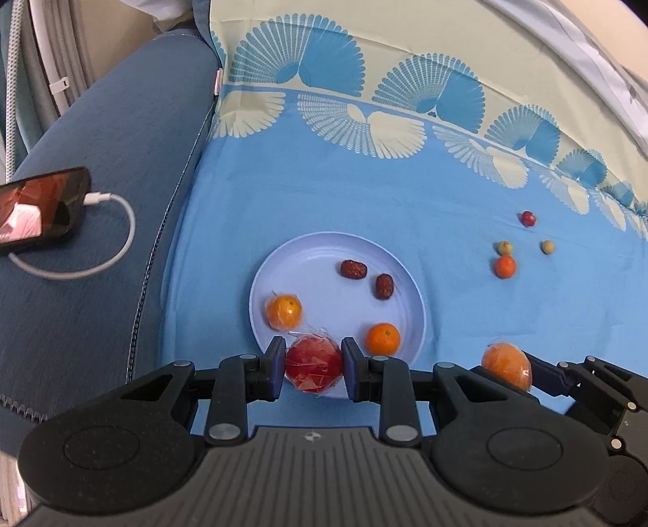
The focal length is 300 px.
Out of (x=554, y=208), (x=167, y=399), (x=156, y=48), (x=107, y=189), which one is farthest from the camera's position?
(x=554, y=208)

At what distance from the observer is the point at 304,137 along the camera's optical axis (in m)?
0.52

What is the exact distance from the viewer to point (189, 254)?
0.34 meters

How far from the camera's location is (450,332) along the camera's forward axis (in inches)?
13.96

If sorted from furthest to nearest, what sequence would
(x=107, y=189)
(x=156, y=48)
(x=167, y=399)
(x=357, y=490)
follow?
(x=156, y=48) > (x=107, y=189) > (x=167, y=399) > (x=357, y=490)

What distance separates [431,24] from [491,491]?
68.9 centimetres

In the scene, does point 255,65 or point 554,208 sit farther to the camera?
point 554,208

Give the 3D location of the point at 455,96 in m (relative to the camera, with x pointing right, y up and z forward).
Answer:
(0.314, 0.391, 0.543)

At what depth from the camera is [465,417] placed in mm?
61

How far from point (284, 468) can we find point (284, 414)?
0.836 feet

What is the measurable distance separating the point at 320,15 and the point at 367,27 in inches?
3.70

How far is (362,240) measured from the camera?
0.38m

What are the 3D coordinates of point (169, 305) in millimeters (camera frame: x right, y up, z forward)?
(-159, -38, 298)

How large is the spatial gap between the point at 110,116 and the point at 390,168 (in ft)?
1.48

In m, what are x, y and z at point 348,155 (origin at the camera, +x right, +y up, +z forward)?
(0.057, 0.203, 0.506)

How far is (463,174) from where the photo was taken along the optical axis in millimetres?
536

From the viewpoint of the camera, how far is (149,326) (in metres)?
0.27

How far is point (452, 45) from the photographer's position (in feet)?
1.48

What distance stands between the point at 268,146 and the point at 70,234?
38.5cm

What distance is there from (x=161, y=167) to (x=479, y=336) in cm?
46.2

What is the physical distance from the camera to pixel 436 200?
48.5 centimetres

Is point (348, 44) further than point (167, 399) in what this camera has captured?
Yes

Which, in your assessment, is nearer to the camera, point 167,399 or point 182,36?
point 167,399
